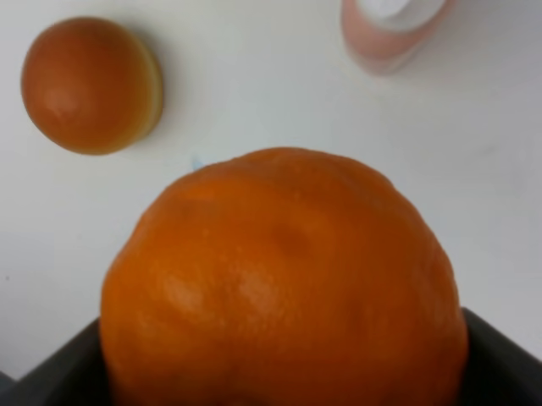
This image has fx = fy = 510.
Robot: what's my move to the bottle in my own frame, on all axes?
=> 3.4 centimeters right; 6.2 centimeters up; 8.3 centimeters forward.
